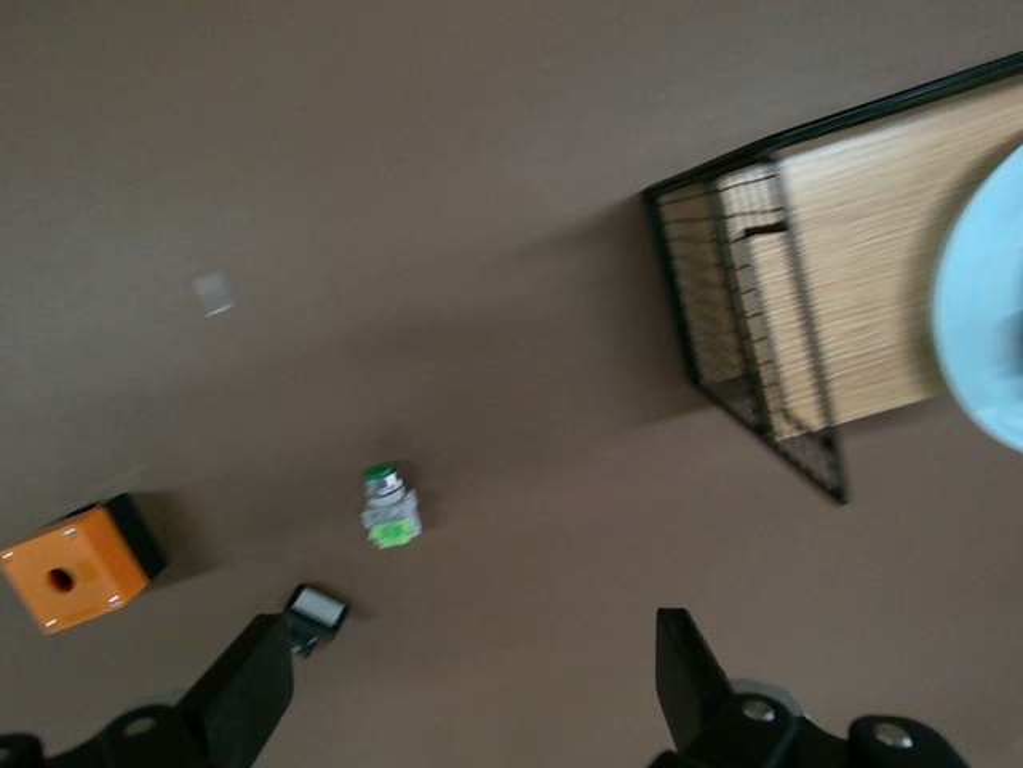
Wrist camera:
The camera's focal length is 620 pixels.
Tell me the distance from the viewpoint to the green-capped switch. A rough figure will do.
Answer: 51 cm
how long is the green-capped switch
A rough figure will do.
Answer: 7 cm
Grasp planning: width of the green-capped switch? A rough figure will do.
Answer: 5 cm
